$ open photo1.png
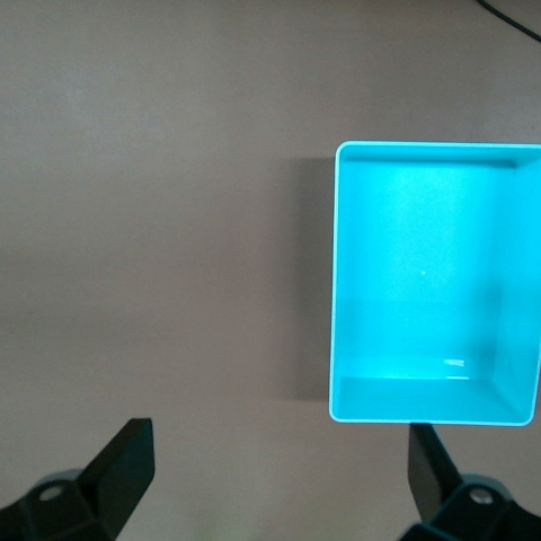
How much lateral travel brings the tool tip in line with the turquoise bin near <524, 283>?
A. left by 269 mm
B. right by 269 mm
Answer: B
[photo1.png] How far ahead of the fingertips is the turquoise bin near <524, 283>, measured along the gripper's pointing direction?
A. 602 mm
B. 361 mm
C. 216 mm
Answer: B
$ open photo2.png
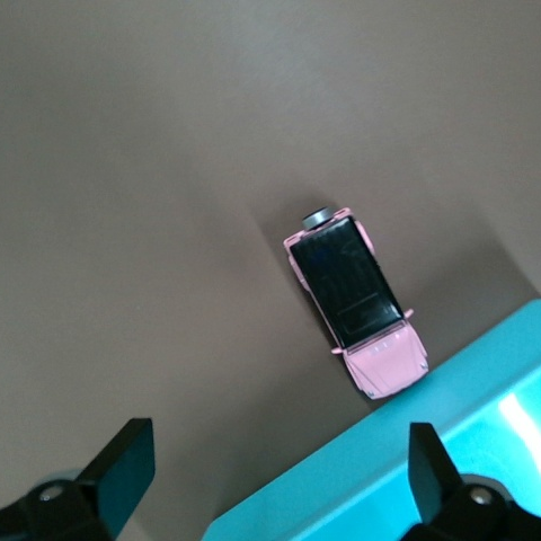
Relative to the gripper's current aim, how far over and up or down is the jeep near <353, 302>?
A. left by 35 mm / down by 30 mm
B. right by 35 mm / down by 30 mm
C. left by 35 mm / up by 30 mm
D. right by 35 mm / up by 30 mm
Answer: D
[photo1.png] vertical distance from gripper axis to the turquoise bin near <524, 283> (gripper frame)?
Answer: Up by 4 mm.
